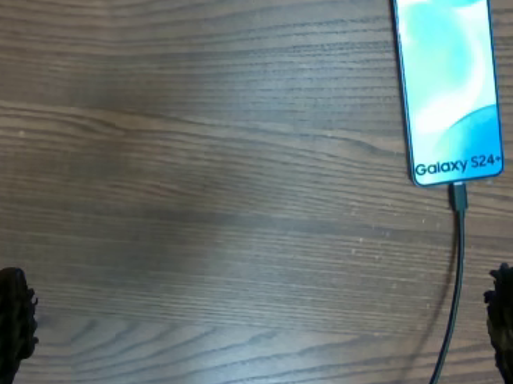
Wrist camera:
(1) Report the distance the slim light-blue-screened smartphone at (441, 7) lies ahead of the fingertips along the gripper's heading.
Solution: 281 mm
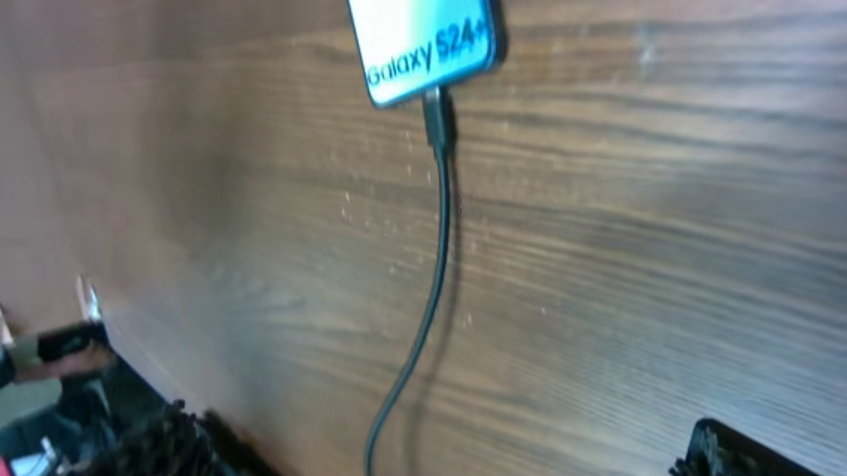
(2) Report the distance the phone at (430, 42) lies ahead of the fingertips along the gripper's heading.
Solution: 138 mm
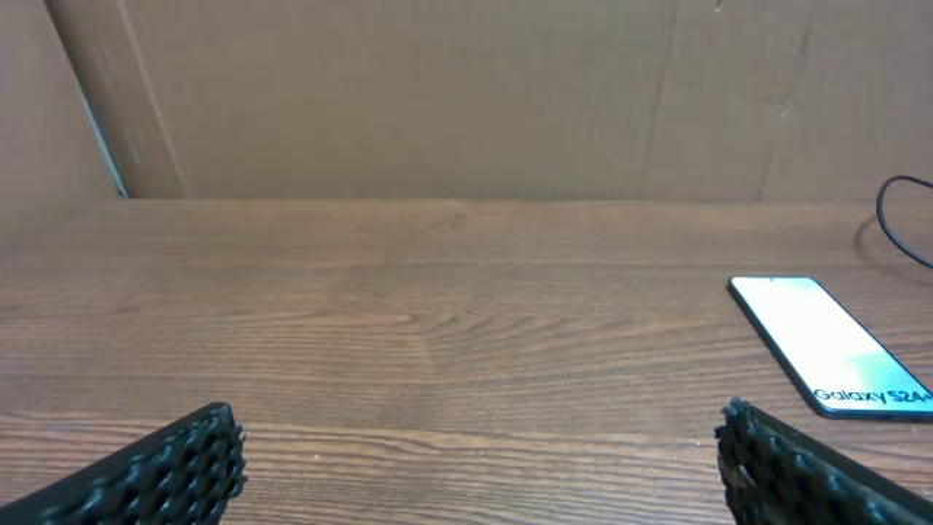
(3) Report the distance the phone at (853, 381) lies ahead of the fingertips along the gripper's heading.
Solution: 174 mm
